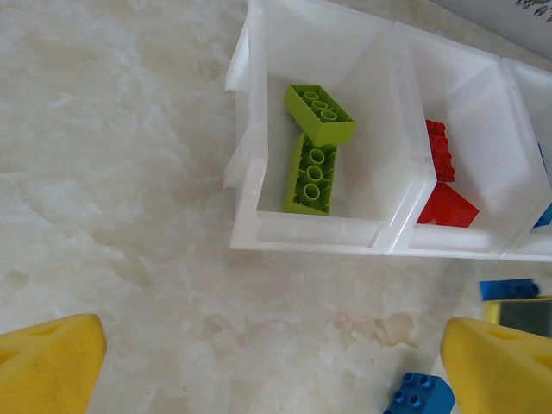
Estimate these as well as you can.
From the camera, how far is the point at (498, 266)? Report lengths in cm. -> Approximately 33.8cm.
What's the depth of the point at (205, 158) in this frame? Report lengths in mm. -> Approximately 265mm.
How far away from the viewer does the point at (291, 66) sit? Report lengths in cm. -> Approximately 29.8cm.
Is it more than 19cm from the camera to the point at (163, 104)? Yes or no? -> Yes.
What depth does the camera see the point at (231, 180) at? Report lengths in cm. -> Approximately 25.1cm.
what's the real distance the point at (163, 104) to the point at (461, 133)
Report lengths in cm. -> Approximately 28.2cm.
